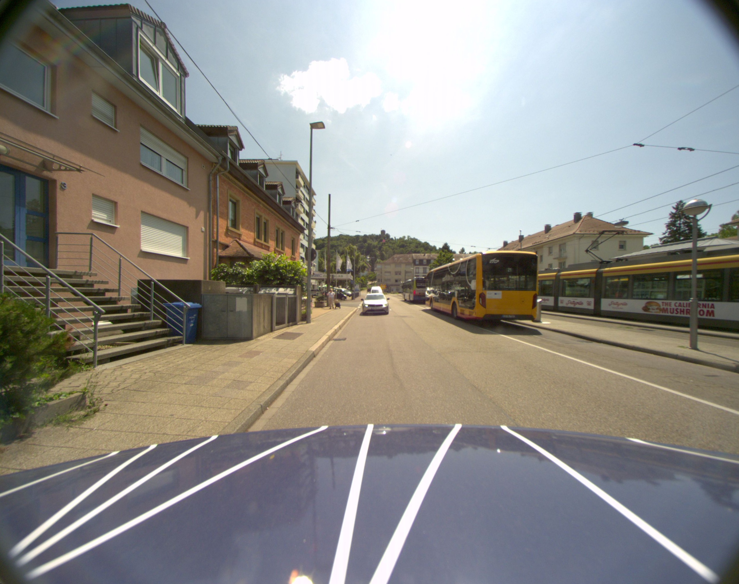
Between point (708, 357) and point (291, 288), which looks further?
point (291, 288)

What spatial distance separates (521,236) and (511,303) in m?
59.2

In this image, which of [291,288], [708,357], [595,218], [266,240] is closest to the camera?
[708,357]

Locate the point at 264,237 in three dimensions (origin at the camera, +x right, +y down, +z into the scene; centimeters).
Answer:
(-755, -409, 1837)

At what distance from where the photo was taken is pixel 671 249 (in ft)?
80.9

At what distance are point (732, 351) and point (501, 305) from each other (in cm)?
612

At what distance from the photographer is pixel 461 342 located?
8.53m

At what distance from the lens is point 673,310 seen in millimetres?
11383

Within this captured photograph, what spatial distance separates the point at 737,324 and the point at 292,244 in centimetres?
2616

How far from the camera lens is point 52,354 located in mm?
2465

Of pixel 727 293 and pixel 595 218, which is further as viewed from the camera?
pixel 595 218

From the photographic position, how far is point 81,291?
572 centimetres

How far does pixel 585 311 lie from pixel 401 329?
12.8 m

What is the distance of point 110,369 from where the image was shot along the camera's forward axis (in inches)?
194

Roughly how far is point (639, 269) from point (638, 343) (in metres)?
7.46

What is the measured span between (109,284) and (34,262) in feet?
4.78

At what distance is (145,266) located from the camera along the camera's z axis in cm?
856

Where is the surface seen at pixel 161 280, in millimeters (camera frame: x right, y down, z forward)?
(-7432, -509, 9193)

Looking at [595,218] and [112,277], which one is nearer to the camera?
[112,277]

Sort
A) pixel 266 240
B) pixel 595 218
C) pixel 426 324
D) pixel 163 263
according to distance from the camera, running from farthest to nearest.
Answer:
pixel 595 218 > pixel 266 240 > pixel 426 324 > pixel 163 263

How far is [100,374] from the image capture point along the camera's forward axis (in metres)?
4.40

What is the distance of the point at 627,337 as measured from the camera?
29.3 ft

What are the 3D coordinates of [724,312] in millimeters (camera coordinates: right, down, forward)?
(13230, 647, 9727)
